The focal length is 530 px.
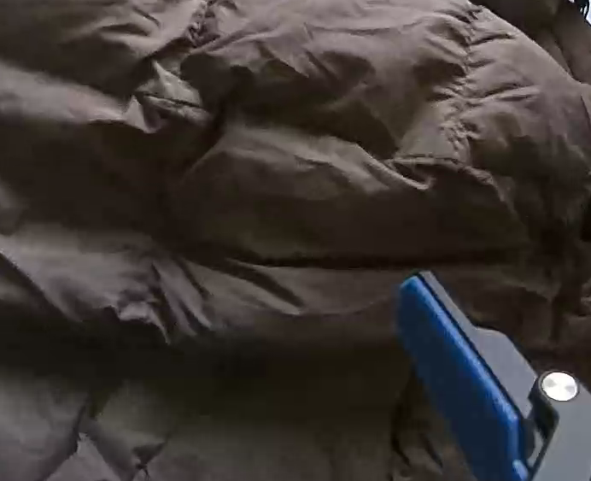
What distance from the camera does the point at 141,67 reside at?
0.657ft

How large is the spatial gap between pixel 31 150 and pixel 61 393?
11.7cm

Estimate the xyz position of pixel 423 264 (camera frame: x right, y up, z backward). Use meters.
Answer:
(0.061, -0.013, -0.245)

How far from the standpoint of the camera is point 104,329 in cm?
21.8

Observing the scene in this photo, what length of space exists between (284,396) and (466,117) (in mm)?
169

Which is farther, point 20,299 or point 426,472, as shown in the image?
point 426,472

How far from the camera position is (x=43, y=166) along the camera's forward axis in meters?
0.202

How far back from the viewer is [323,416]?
28.8 cm

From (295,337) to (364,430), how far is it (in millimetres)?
100

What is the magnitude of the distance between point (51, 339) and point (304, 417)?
0.141 m

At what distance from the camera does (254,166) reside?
21.6 centimetres

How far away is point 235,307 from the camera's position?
0.751ft

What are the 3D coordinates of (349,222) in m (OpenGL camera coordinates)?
(0.024, 0.007, -0.227)

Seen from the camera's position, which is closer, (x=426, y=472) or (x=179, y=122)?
(x=179, y=122)

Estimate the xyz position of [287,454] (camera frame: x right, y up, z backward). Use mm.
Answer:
(0, -120, -276)

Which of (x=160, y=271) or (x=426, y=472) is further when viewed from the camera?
(x=426, y=472)

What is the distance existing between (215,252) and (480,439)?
0.162 m

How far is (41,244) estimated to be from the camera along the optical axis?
0.683 ft

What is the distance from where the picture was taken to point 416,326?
0.119 metres

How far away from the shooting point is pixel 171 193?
21.9 cm

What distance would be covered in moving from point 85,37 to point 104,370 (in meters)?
0.155
